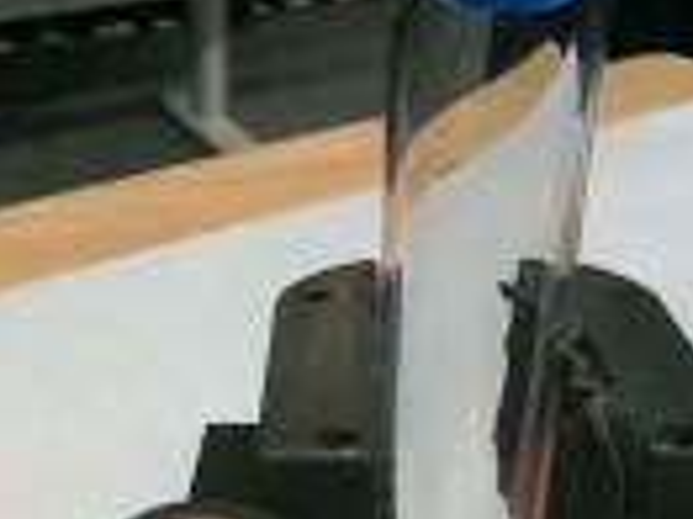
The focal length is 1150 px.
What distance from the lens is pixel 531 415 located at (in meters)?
0.07

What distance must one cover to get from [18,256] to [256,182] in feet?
0.41

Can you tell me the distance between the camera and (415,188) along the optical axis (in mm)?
67

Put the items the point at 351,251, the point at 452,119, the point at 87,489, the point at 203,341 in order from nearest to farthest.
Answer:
1. the point at 452,119
2. the point at 87,489
3. the point at 203,341
4. the point at 351,251

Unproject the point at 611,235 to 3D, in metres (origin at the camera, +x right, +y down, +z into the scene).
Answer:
(0.114, -0.010, 0.496)

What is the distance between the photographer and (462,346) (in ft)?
0.23

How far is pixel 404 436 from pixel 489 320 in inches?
0.43

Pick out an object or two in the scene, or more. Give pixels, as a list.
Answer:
- glass tube (473, 378)

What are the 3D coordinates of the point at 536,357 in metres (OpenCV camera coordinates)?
(0.012, 0.006, 0.071)

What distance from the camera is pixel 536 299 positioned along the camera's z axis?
69 millimetres

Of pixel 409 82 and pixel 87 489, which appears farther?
pixel 87 489

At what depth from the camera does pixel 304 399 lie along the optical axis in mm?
81

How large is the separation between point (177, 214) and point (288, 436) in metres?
0.46

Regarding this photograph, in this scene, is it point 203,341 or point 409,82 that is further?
point 203,341

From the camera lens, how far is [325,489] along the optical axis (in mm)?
74

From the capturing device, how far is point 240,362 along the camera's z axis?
1.305 ft

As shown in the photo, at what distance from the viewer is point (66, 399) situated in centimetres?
37.5

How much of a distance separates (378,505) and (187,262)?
0.38 metres
